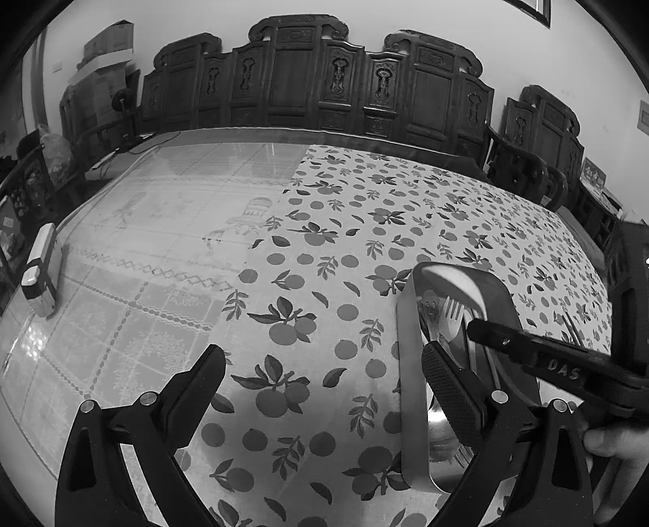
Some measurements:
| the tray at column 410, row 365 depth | 18.8 cm |
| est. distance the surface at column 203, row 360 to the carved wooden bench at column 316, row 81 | 132.0 cm |
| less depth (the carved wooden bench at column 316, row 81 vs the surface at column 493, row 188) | the surface at column 493, row 188 |
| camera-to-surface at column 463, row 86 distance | 84.0 cm |
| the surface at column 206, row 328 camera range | 22.8 cm |
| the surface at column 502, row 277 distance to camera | 30.7 cm |
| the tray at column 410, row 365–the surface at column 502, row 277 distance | 24.3 cm |
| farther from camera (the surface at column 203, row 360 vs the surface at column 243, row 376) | the surface at column 243, row 376 |
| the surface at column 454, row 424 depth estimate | 7.2 cm |
